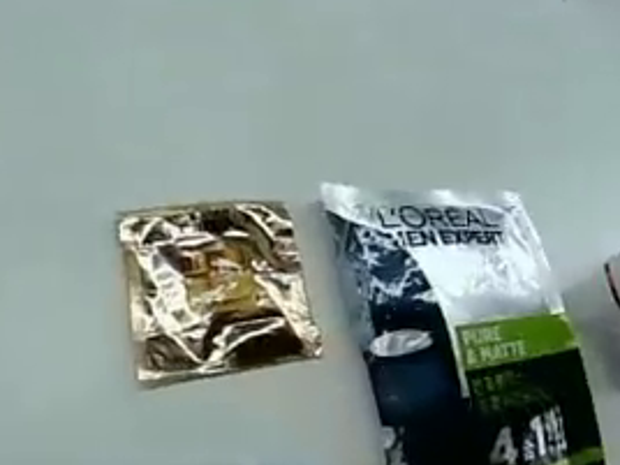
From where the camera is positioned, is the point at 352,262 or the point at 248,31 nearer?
the point at 352,262

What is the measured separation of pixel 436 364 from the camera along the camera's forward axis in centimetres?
17.1

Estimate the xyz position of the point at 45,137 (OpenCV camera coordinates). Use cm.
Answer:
(-10.3, -4.4, 17.5)

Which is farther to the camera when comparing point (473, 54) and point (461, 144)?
point (473, 54)

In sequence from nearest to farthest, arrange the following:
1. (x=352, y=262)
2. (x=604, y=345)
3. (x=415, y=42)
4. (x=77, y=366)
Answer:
1. (x=77, y=366)
2. (x=352, y=262)
3. (x=604, y=345)
4. (x=415, y=42)

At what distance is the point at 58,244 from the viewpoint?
155mm

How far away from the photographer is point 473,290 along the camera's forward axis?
19.4 cm

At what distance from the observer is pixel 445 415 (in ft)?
0.54

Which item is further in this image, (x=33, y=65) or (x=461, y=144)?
(x=461, y=144)

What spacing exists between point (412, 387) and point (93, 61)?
195 millimetres

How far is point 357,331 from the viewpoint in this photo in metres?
0.17

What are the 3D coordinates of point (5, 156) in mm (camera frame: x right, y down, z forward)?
(-116, -38, 167)

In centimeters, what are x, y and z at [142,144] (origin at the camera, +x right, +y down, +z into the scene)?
(-6.4, -3.8, 18.6)

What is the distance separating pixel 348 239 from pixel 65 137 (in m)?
0.12

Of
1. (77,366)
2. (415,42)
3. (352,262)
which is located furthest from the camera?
(415,42)

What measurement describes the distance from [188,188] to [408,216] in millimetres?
89

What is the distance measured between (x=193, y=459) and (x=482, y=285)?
5.30 inches

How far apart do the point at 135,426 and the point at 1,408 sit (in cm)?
4.5

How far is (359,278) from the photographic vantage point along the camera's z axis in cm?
18.0

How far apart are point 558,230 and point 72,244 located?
23.5 cm

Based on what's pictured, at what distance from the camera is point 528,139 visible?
0.903 ft

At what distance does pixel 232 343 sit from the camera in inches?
6.12

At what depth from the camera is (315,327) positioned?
0.551ft
